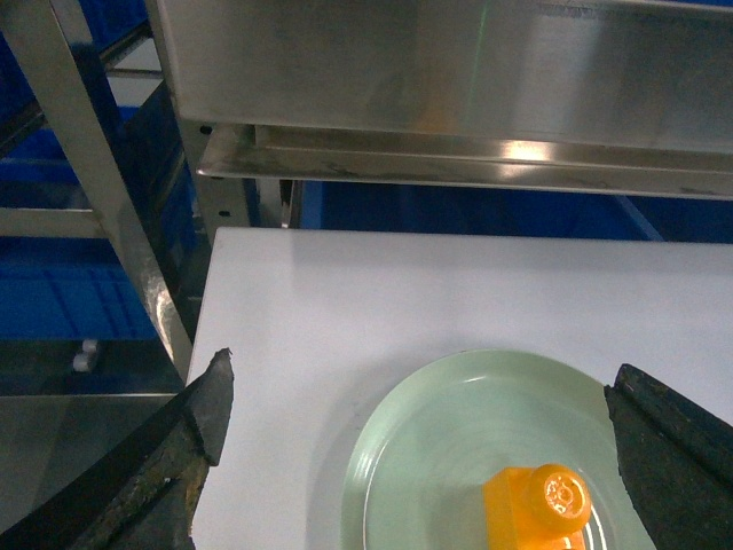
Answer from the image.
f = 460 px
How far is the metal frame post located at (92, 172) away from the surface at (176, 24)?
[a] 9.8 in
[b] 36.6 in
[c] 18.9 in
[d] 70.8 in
a
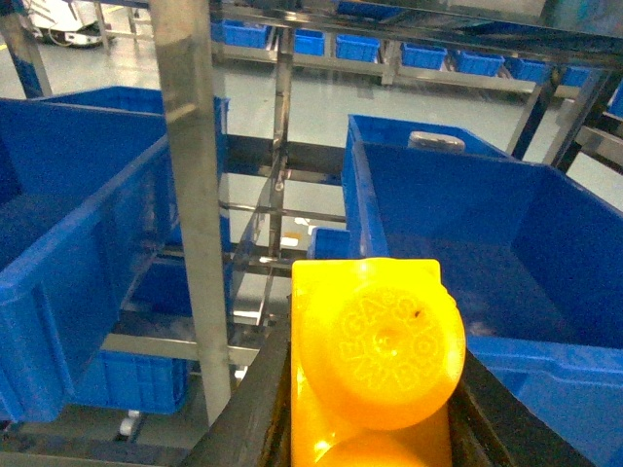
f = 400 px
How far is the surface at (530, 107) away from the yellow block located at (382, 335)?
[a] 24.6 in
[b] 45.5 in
b
